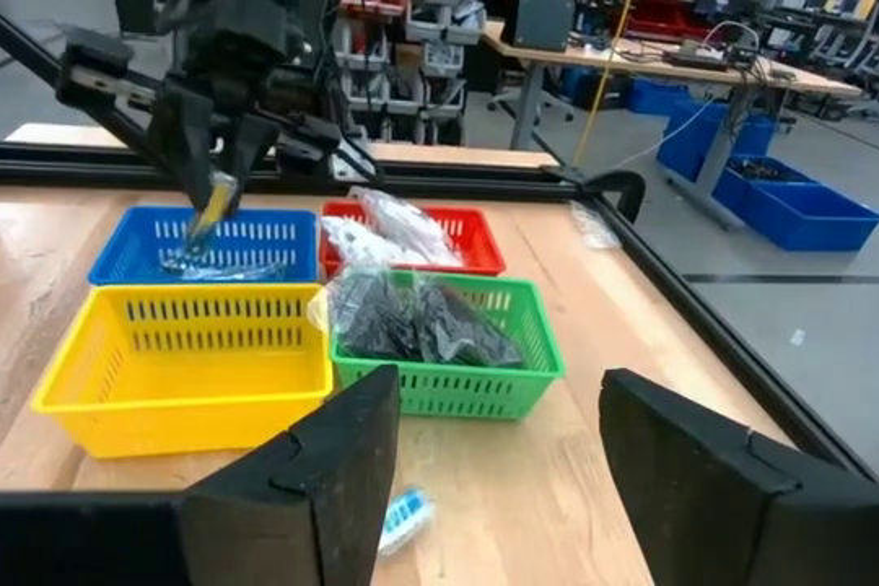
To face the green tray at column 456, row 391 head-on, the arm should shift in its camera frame down.
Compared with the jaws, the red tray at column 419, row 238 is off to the left.
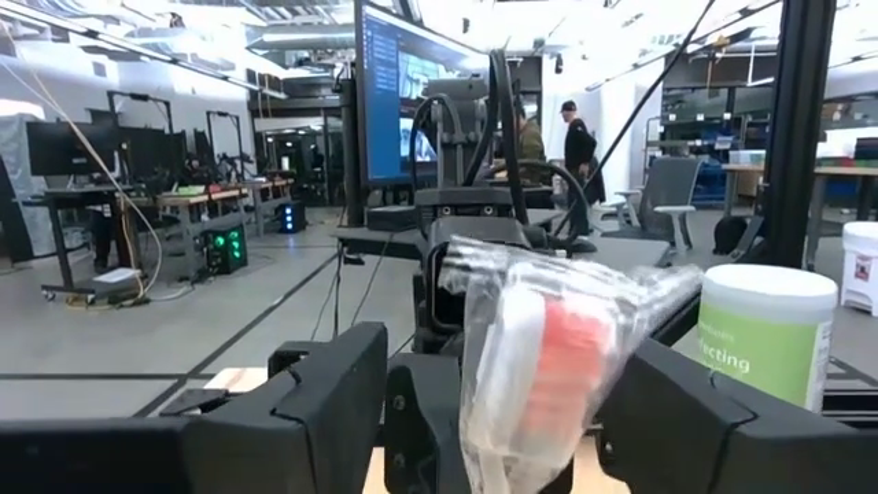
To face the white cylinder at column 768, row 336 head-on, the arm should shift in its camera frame down.
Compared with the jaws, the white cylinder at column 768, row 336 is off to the right.
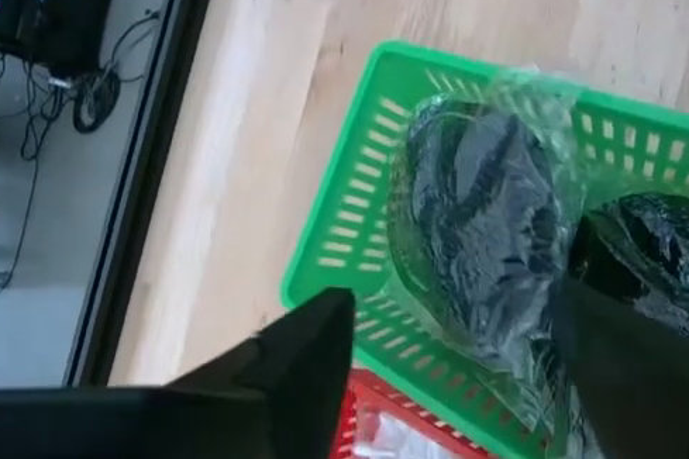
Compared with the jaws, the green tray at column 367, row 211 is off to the left.
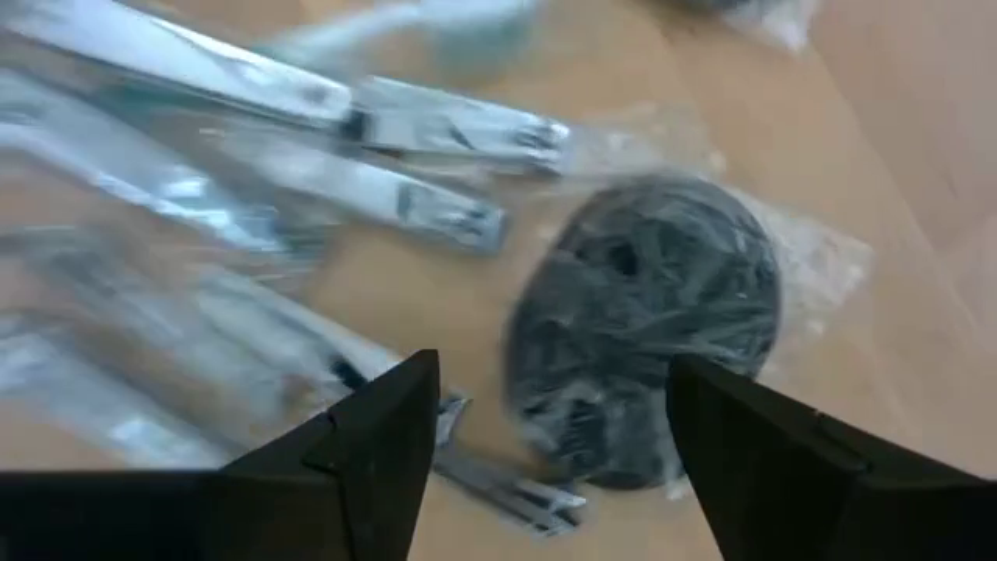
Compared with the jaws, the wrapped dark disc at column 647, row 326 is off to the right.
